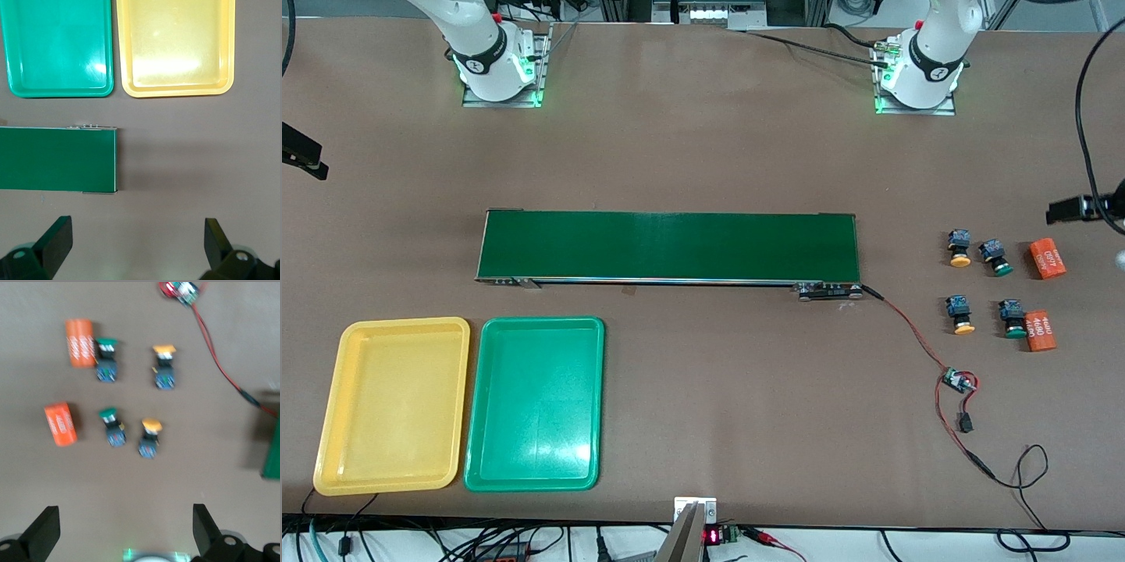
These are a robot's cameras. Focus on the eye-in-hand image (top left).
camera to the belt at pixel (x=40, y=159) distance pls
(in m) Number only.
0.539
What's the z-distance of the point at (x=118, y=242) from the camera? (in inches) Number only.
25.1
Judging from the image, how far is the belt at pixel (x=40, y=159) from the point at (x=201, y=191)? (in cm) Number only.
40.9
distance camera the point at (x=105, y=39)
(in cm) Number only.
54.3
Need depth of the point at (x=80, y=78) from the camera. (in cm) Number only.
56.9
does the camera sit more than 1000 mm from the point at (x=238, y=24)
nope
